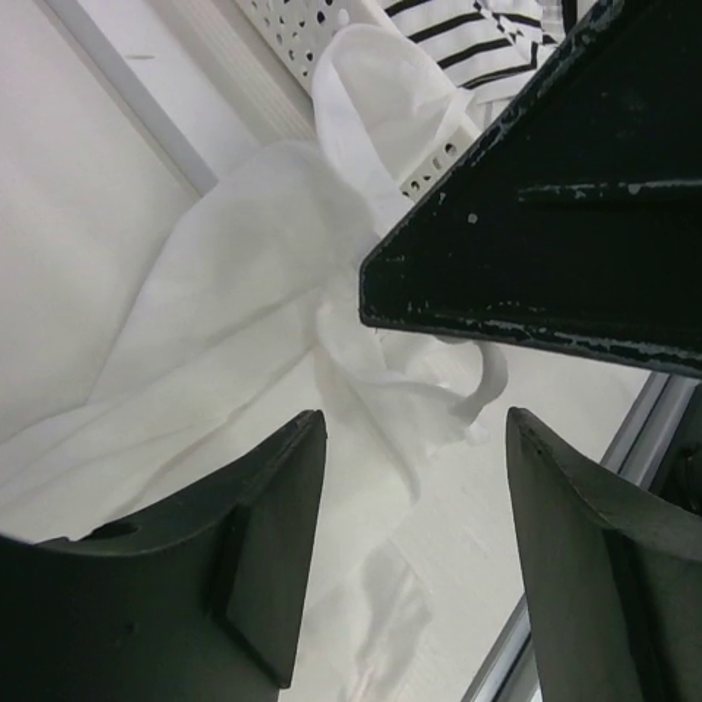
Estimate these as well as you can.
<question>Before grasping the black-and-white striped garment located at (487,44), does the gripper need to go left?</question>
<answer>Nope.</answer>
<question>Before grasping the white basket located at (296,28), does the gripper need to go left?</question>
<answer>Yep.</answer>
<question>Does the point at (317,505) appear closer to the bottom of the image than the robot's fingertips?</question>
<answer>Yep.</answer>
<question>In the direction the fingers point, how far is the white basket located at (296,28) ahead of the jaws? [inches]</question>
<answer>9.8in.</answer>
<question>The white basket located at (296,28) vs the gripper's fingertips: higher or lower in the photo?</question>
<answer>Higher.</answer>
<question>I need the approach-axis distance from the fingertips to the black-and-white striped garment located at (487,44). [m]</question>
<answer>0.268m.</answer>
